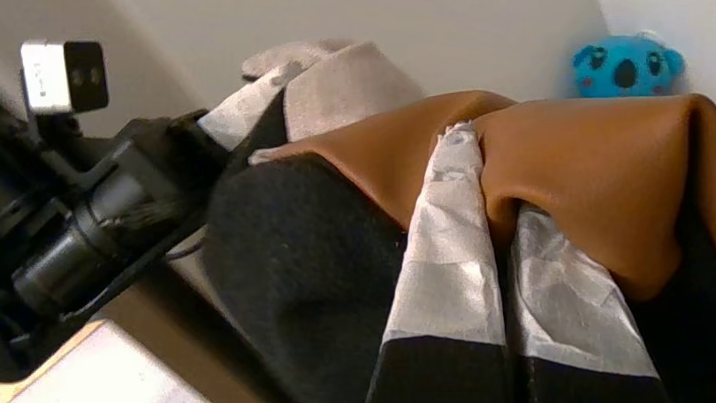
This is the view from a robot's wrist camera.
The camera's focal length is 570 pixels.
The depth of the spot at 104,185 is 358 mm.
Seen from the camera, the spot at 82,170 lies at a depth of 372 mm.
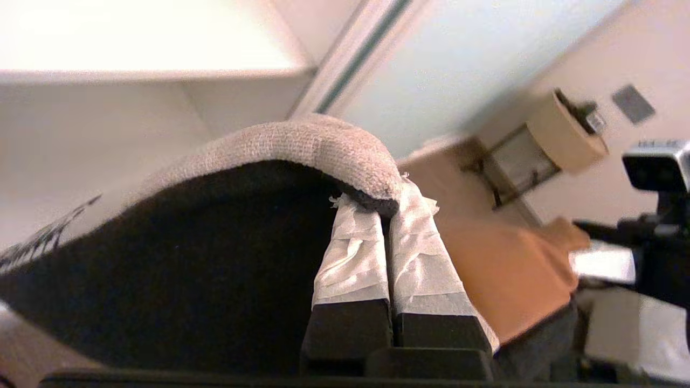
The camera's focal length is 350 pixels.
The depth of the spot at 653,255 is 280 mm.
Seen from the camera, the spot at 655,165 lies at a depth of 280 mm.
